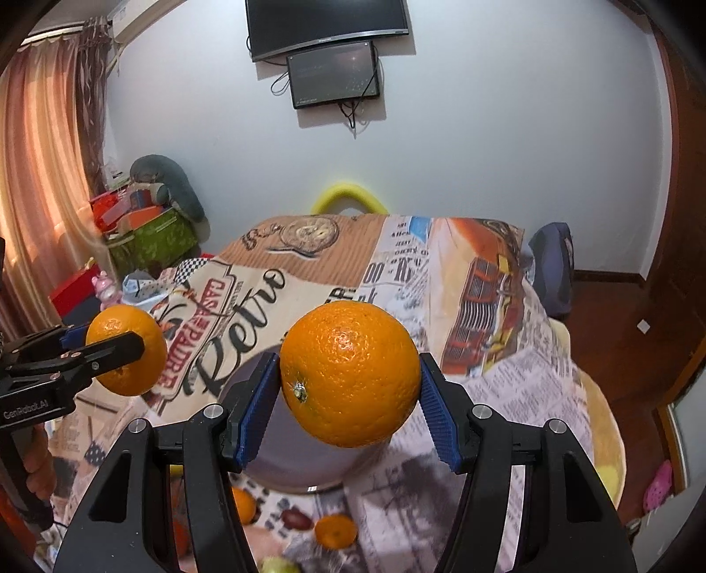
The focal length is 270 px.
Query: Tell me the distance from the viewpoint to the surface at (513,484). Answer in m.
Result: Maybe 0.171 metres.
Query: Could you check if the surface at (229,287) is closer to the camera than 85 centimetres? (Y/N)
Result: Y
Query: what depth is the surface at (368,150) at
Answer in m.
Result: I'd say 1.143 metres.
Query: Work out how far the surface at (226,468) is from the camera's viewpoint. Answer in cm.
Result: 5.9 centimetres.
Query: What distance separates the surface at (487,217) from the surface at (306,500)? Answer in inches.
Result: Looks like 54.2 inches.
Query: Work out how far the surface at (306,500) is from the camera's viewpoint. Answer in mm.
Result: Its depth is about 192 millimetres.
